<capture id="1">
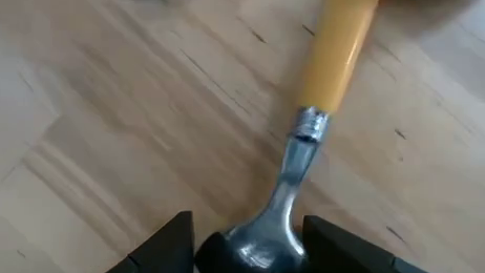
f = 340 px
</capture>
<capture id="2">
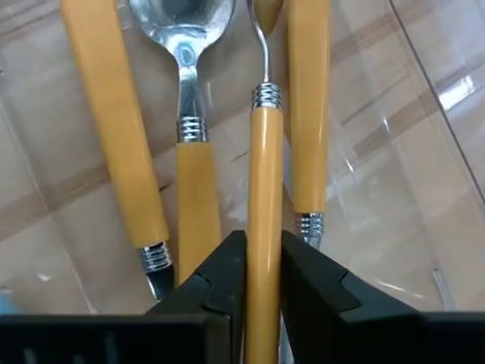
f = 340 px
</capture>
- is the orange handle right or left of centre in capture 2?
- left
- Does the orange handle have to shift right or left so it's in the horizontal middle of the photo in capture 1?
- left
